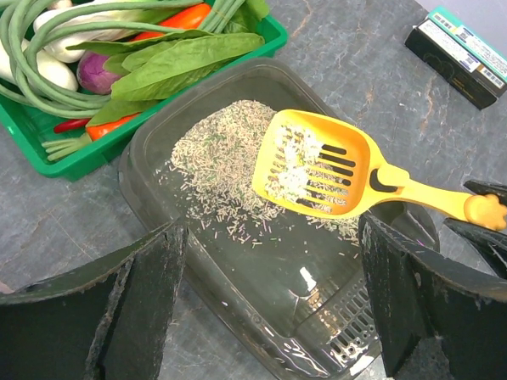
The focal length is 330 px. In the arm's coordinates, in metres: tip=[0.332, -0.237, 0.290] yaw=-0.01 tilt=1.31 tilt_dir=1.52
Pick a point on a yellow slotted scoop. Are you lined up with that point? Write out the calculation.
Yellow slotted scoop: at (352, 177)
Going straight down, the gripper lands at: (241, 294)
Gap right in the picture ≈ 0.097 m
Gap up in the picture ≈ 0.095 m
Picture right, in the arm's axes = (cos(yaw), sin(yaw)) = (cos(-0.01), sin(-0.01)) = (1.000, -0.010)
Picture up, in the arm's axes = (-sin(yaw), cos(yaw)) = (0.010, 1.000)
Move = gap right · picture right + gap up · picture up = 0.097 · (1.000, -0.010) + 0.095 · (0.010, 1.000) = (0.098, 0.094) m
New position = tip + move = (0.332, -0.237) + (0.098, 0.094) = (0.430, -0.143) m
Length of the move = √(0.098² + 0.094²) = 0.136 m
Lined up (within 0.02 m)? 0.136 ≥ 0.02, so no
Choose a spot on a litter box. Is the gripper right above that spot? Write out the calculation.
Litter box: at (290, 296)
Going straight down, the gripper lands at: (241, 294)
Gap right in the picture ≈ 0.059 m
Gap up in the picture ≈ 0.000 m
Picture right, in the arm's axes = (cos(yaw), sin(yaw)) = (cos(-0.01), sin(-0.01)) = (1.000, -0.010)
Picture up, in the arm's axes = (-sin(yaw), cos(yaw)) = (0.010, 1.000)
Move = gap right · picture right + gap up · picture up = 0.059 · (1.000, -0.010) + 0.000 · (0.010, 1.000) = (0.059, -0.001) m
New position = tip + move = (0.332, -0.237) + (0.059, -0.001) = (0.391, -0.238) m
Length of the move = √(0.059² + (-0.001)²) = 0.059 m
Lined up (within 0.02 m)? 0.059 ≥ 0.02, so no
